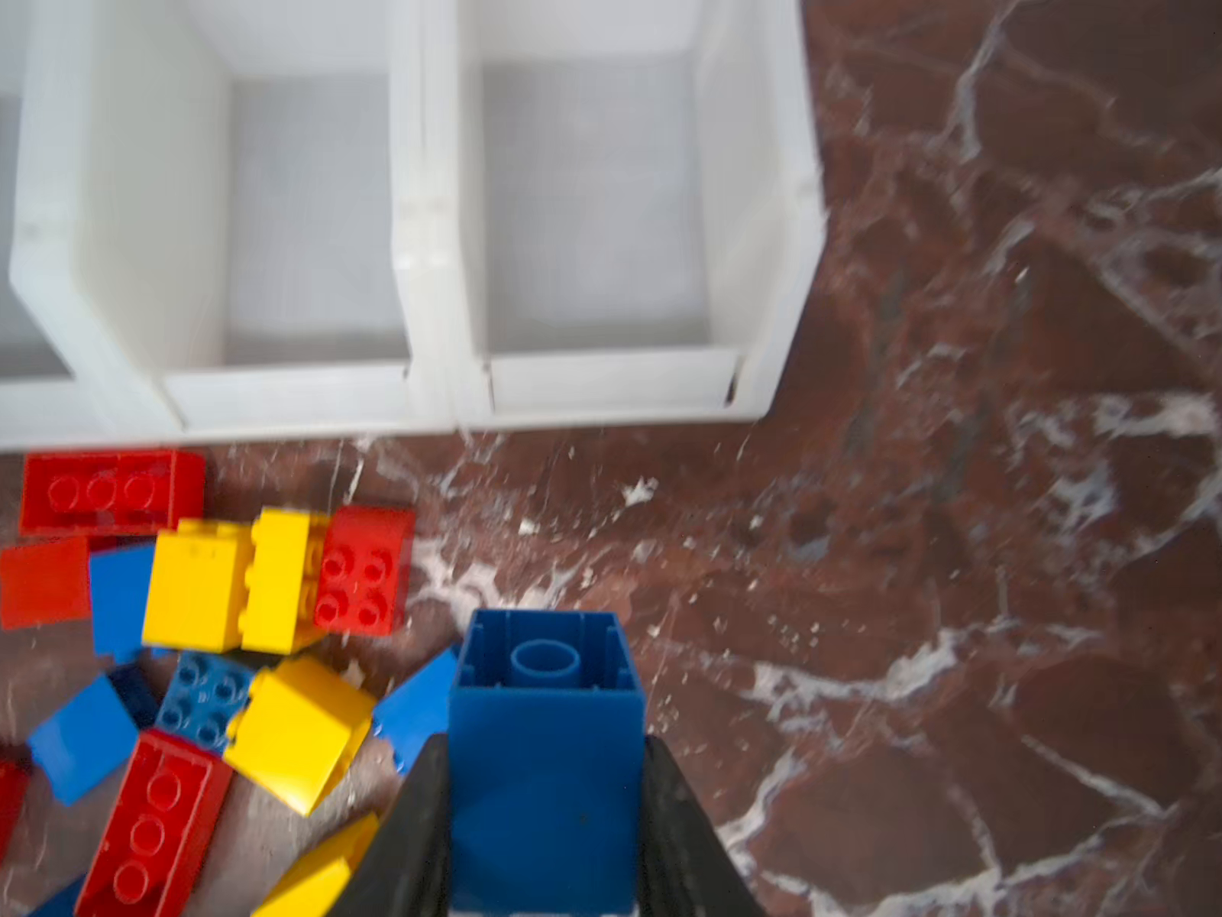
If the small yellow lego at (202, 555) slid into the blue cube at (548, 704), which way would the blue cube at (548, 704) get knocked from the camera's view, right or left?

right

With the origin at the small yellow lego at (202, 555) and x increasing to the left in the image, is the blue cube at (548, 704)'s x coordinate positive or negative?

negative

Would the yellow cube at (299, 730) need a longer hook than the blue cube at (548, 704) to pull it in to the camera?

yes

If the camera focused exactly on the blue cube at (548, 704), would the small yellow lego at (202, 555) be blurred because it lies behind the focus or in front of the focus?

behind the focus

